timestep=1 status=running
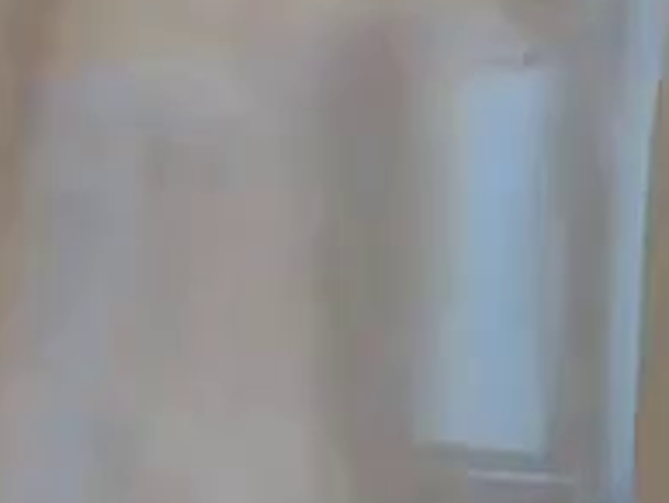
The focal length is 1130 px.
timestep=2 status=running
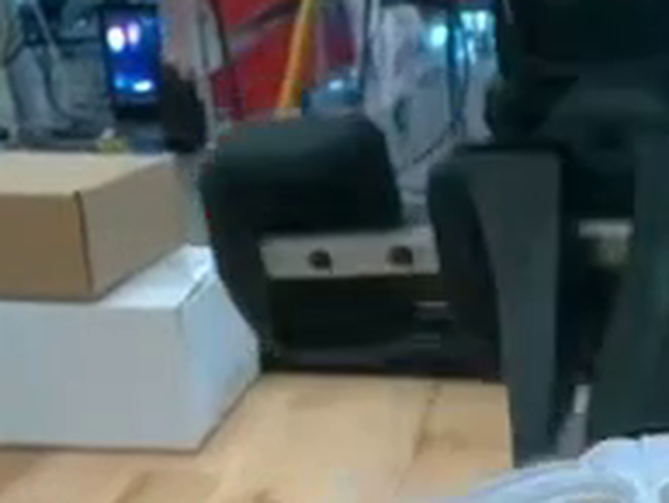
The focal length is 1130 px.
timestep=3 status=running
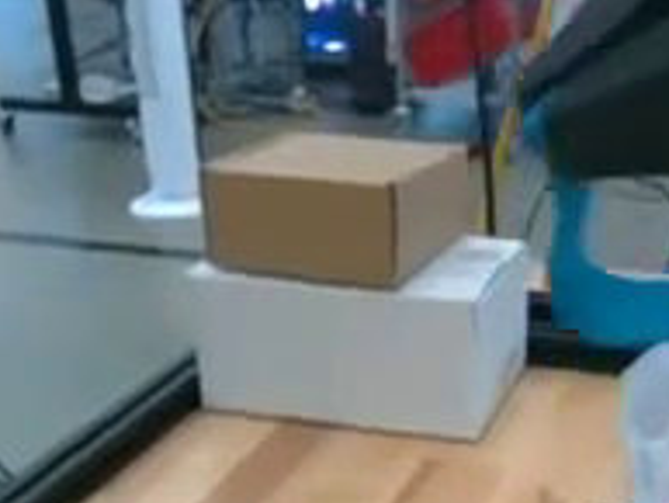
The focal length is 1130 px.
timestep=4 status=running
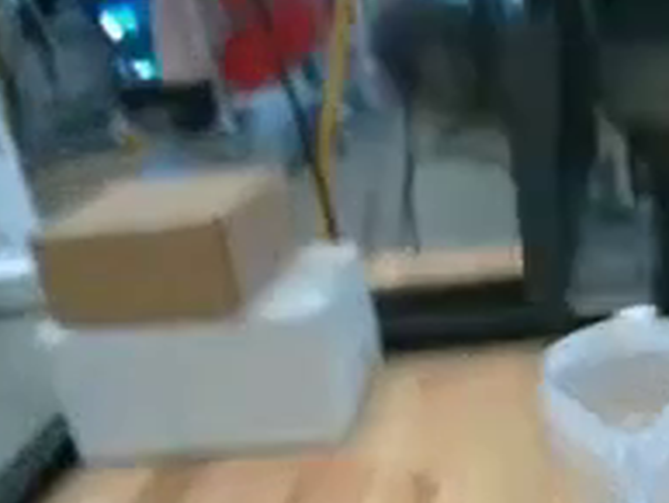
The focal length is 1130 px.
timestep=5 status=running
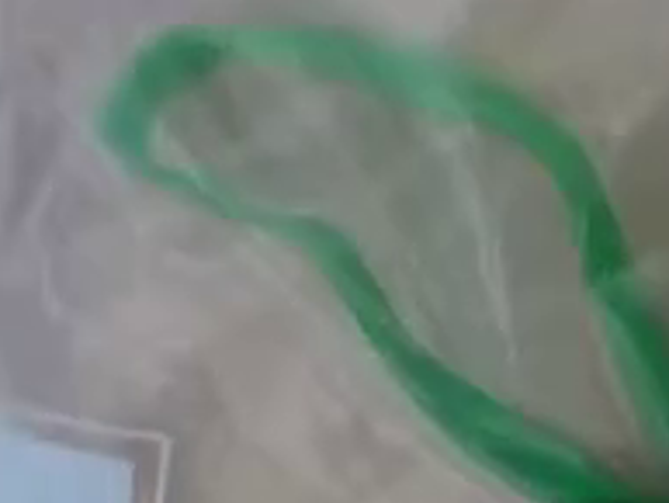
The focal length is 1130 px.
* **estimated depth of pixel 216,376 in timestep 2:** 24 inches.
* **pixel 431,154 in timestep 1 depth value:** 7 inches.
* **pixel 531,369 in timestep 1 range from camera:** 6 inches.
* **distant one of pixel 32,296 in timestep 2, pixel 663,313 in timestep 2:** Pixel 32,296 in timestep 2.
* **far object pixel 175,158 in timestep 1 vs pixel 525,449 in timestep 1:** Pixel 175,158 in timestep 1.
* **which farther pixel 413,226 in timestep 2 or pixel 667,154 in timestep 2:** Pixel 413,226 in timestep 2.
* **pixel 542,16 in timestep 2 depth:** 10 inches.
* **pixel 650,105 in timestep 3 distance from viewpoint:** 6 inches.
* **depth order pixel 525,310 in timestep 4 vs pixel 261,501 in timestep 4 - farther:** Pixel 525,310 in timestep 4.
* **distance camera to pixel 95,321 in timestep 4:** 24 inches.
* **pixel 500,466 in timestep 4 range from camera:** 22 inches.
